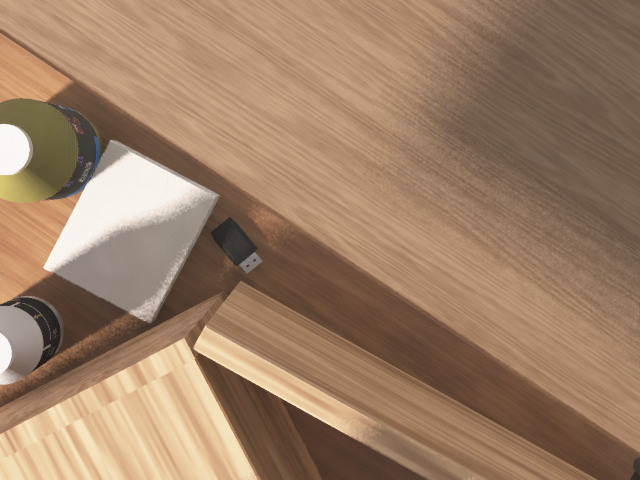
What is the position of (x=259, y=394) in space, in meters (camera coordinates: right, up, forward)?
(-0.042, -0.108, 1.259)

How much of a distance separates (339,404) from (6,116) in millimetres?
317

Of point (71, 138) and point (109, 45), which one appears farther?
point (109, 45)

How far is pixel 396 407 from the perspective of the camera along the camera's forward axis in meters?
1.018

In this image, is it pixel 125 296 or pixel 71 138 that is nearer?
pixel 71 138

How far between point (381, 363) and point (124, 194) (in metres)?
0.210

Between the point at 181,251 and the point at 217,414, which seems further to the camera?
the point at 181,251

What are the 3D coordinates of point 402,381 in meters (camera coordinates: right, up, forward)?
(0.054, -0.093, 1.190)

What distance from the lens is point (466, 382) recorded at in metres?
1.270

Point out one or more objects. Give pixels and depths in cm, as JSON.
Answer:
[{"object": "plug", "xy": [236, 245], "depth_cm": 125.8}]

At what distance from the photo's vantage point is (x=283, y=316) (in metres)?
1.180

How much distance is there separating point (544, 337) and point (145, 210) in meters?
0.932

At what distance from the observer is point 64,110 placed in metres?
1.177

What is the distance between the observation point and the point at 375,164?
206.6 cm

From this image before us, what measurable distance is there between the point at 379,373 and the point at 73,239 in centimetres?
23.5

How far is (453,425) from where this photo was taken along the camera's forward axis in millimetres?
1092

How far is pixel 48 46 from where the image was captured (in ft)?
6.767

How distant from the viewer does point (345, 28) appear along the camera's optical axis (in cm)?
206.0
